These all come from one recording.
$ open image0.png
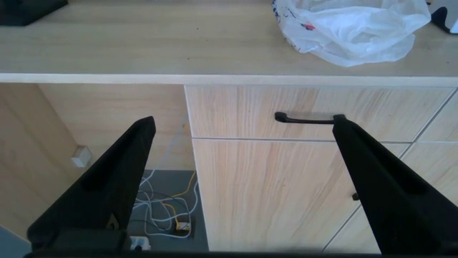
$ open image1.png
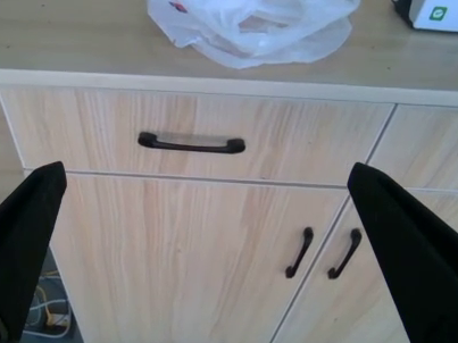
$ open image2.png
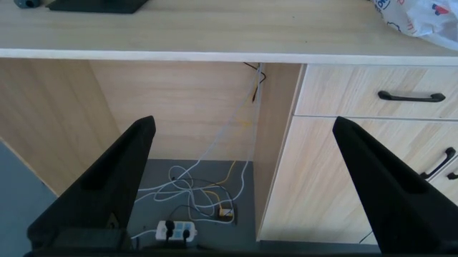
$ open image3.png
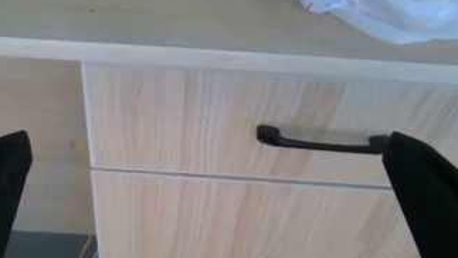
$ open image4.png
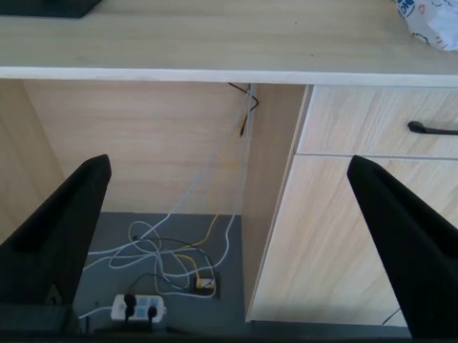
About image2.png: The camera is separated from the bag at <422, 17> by 42 cm.
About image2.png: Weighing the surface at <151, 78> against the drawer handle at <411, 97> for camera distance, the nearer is the drawer handle at <411, 97>.
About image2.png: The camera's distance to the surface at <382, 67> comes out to 43 cm.
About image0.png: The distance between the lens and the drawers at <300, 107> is 41 cm.
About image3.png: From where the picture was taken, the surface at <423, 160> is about 12 cm away.
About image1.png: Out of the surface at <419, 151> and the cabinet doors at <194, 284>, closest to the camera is the surface at <419, 151>.
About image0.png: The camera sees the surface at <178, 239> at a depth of 109 cm.
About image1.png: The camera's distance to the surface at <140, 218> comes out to 54 cm.
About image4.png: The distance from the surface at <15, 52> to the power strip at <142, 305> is 90 cm.
